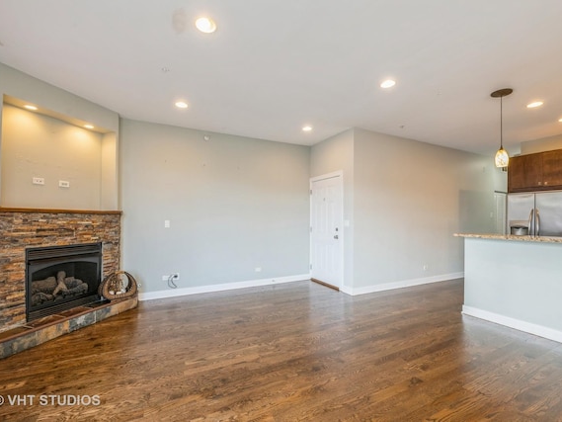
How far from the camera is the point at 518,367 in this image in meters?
2.48

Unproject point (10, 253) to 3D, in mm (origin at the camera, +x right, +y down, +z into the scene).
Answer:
(-2848, 446, 2833)

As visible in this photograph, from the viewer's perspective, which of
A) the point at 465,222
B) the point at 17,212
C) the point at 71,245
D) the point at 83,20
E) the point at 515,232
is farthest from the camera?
the point at 465,222

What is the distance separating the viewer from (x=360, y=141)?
476 centimetres

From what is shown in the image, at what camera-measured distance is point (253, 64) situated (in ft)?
9.05

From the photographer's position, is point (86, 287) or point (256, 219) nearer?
point (86, 287)

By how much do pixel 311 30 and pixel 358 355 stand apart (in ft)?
9.63

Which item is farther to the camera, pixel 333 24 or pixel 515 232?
pixel 515 232

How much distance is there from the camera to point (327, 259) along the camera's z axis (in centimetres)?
534

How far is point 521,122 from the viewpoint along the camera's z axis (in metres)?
4.38

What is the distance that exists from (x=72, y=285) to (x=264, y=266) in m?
2.99

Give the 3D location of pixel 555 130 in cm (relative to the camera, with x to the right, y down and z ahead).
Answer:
(468, -137, 480)

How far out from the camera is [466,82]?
123 inches

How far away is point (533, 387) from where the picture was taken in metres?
2.19

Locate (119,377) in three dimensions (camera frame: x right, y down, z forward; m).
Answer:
(-1.34, 1.37, 2.24)

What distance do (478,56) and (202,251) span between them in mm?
4455

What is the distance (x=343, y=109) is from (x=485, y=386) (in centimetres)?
337

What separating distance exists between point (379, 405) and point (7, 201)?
418cm

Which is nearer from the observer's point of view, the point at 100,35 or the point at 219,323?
the point at 100,35

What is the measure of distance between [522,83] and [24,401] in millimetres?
5449

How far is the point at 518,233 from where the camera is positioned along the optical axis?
164 inches

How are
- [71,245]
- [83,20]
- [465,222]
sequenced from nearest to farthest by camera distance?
[83,20], [71,245], [465,222]

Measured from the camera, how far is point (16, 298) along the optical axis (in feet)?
9.39
